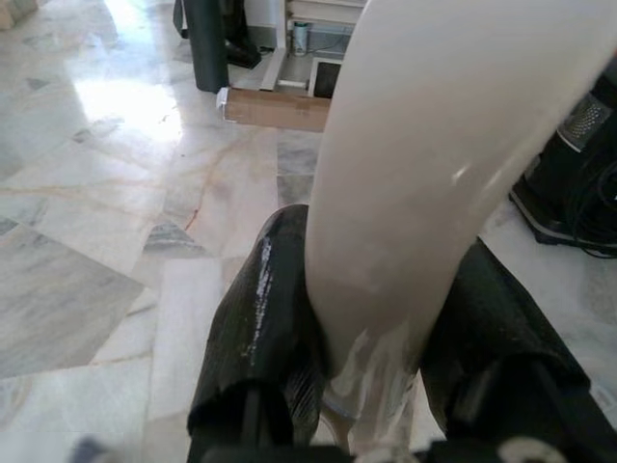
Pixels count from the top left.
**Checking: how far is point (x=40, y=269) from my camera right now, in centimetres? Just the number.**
91.2

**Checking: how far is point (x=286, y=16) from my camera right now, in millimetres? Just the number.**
1468

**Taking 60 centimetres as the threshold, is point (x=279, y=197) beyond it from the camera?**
Yes

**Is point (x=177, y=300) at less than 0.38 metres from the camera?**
No

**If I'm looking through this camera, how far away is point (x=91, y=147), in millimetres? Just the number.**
1208

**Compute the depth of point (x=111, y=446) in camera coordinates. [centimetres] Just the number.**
68.7

